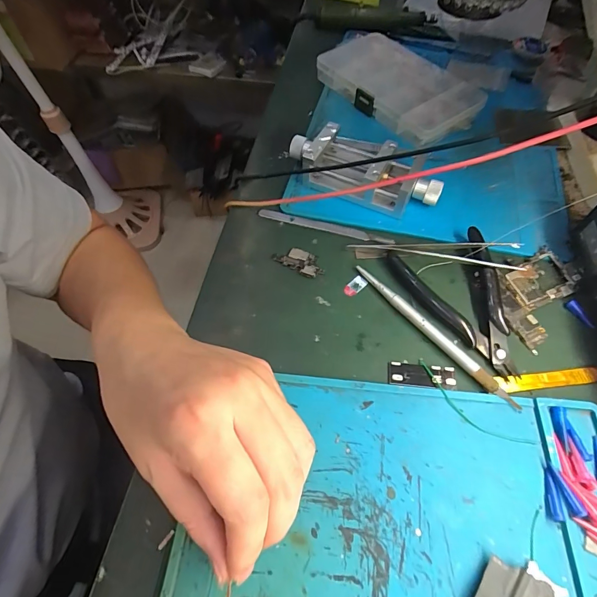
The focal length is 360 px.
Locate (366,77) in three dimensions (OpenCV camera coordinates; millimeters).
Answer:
(75, -240, 392)

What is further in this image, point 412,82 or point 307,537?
point 412,82

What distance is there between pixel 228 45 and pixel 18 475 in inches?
37.62

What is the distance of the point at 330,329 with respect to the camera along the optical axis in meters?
0.26

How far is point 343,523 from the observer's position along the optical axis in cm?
19.3

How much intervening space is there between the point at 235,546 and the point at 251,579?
48 mm

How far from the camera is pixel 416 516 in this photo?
194mm

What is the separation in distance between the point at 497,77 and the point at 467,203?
209mm

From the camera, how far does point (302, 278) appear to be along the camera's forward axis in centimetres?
28.3

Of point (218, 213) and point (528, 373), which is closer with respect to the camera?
point (528, 373)

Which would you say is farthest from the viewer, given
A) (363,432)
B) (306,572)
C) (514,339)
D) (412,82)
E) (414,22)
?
(414,22)

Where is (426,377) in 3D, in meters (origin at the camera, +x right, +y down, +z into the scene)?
(0.086, 0.053, 0.237)

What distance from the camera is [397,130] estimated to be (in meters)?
0.36

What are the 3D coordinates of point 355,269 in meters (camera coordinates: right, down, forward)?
(0.045, -0.023, 0.285)

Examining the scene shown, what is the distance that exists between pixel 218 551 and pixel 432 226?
0.28m

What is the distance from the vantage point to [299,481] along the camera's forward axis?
6.40 inches

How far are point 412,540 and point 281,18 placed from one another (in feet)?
3.66

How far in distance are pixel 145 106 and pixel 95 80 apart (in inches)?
6.47

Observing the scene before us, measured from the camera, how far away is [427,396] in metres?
0.23

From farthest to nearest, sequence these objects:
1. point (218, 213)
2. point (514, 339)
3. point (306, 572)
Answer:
point (218, 213), point (514, 339), point (306, 572)

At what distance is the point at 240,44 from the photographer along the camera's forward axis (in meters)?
0.88

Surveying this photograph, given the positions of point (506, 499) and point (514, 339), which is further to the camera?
point (514, 339)

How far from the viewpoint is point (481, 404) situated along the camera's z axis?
225 millimetres
